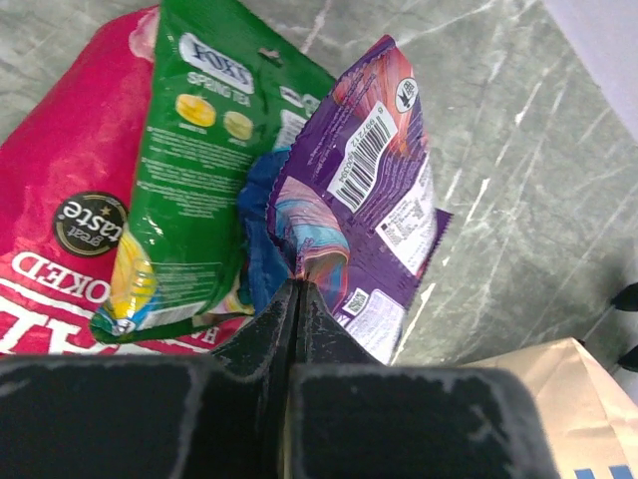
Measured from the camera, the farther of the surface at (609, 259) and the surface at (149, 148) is the surface at (609, 259).
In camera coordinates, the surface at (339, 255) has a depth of 15.2 cm.
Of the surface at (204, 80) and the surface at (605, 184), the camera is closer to the surface at (204, 80).
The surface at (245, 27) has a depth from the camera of 18.1 cm.
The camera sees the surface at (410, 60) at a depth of 30.3 cm.
